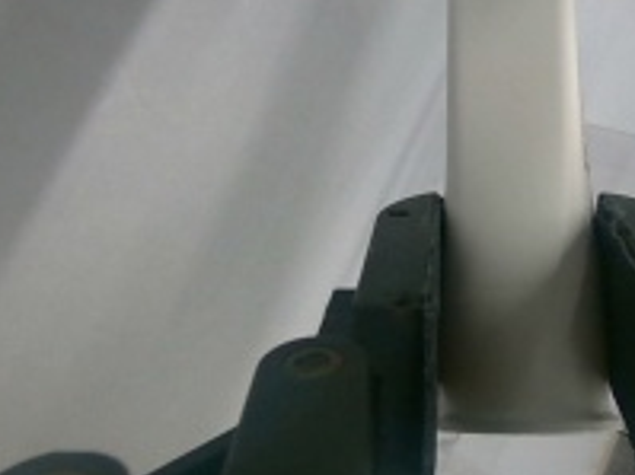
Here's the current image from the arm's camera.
Which object has the greater depth, pixel x=330, y=396 or pixel x=339, y=240?
Answer: Pixel x=339, y=240.
In this image, which is closer: pixel x=106, y=247 or pixel x=435, y=103?
Answer: Should be pixel x=106, y=247.
Which is closest to the camera between pixel x=288, y=122 and pixel x=90, y=132?
Answer: Pixel x=90, y=132, it seems.
Pixel x=343, y=135 is how far from the camera? A rough figure will do.
Answer: Roughly 18 cm.
Estimate how far pixel x=330, y=396 lies from pixel x=90, y=132 in the physical scene. A rough figure will do.
Answer: I'd say 10 cm.
How far from pixel x=288, y=122 is pixel x=435, y=103? A rough figure will do.
Answer: Around 5 cm, point to point.
